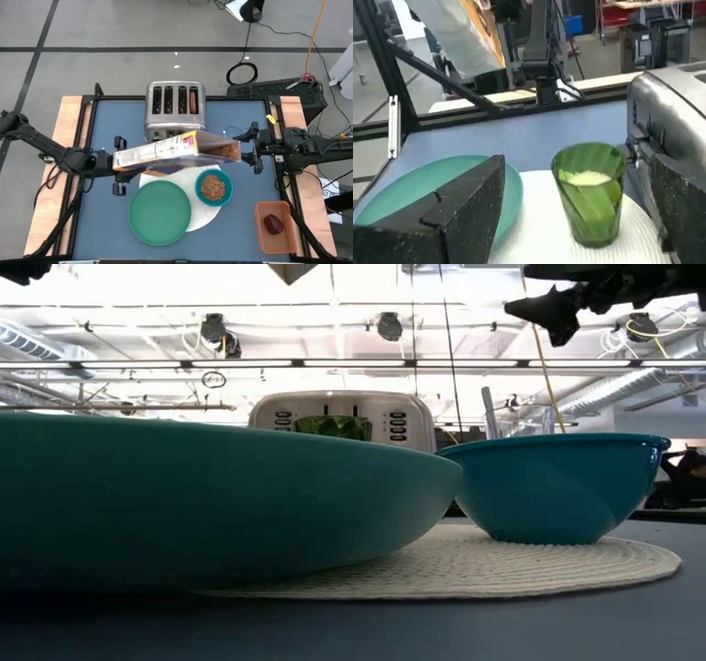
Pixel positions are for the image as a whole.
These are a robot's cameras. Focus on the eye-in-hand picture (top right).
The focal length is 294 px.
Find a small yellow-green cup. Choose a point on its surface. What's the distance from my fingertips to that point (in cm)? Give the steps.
Where the fingertips would meet: pixel (576, 165), depth ≈ 10.9 cm
Small yellow-green cup: pixel (590, 190), depth ≈ 31.2 cm
Ahead = object depth − fingertip depth = 31.2 − 10.9 = 20.3 cm
Right of the fingertips ≈ 3.5 cm
Down from the fingertips ≈ 6.1 cm
Straight-line distance = √(ahead² + right² + down²) = √(20.3² + 3.5² + 6.1²) = 21.5 cm
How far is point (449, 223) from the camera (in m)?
0.061
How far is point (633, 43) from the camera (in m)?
2.828
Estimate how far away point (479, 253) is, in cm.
7.9
